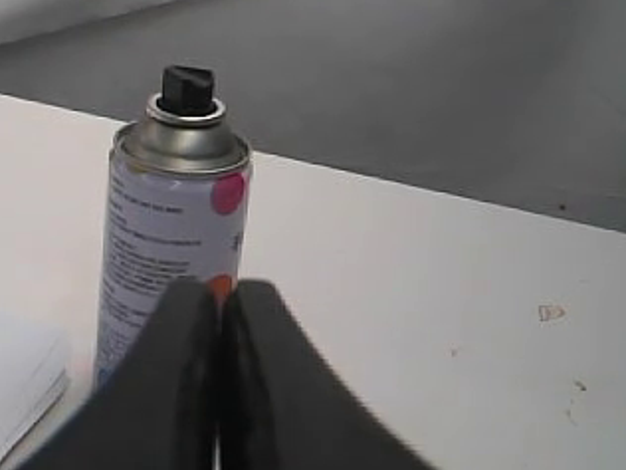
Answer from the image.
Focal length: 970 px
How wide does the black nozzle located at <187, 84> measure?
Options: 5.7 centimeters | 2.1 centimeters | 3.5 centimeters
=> 2.1 centimeters
